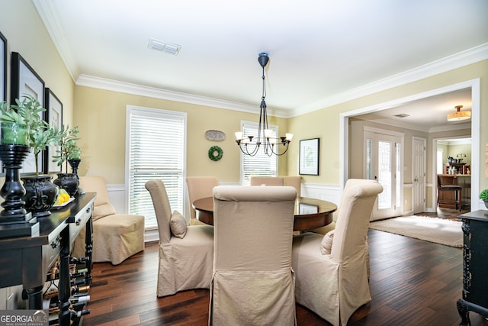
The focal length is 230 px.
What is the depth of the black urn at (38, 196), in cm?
119.7
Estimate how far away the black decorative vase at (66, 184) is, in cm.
203.5
